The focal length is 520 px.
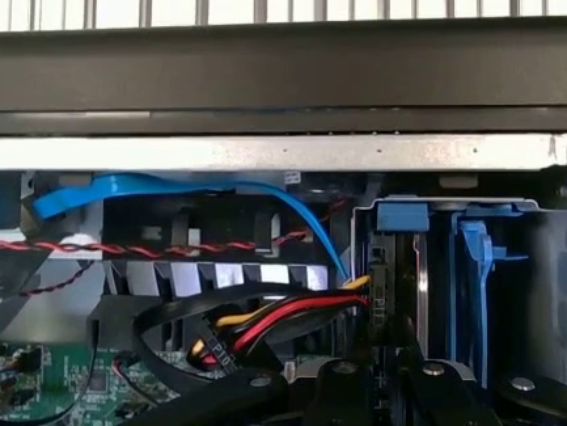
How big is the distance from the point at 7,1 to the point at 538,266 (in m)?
0.385

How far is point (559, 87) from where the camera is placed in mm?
138

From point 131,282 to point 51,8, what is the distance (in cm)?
23.1

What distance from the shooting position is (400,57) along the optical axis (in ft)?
0.485

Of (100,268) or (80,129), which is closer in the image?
(80,129)

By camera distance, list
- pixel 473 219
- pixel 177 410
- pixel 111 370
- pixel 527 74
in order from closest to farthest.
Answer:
pixel 177 410
pixel 527 74
pixel 473 219
pixel 111 370

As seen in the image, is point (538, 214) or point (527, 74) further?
point (538, 214)

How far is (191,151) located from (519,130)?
0.322ft

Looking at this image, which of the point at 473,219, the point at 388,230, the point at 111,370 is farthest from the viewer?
the point at 111,370

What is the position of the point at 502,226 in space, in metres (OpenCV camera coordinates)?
(0.083, 0.005, 0.189)

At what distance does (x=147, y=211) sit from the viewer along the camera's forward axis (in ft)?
0.784

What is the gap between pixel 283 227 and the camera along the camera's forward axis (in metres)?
0.221

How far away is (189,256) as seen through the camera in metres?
0.225

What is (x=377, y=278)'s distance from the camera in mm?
166

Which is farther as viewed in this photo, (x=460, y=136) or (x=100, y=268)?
(x=100, y=268)

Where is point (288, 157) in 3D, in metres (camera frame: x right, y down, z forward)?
(0.002, -0.017, 0.156)

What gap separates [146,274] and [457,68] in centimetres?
16.6

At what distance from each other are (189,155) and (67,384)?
24.1 centimetres

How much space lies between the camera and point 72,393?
33.9cm

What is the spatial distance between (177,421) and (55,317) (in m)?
0.291

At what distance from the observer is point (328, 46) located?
0.500ft

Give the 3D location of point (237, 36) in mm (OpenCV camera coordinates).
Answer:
(-14, -55, 160)

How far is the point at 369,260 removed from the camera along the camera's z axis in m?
0.171
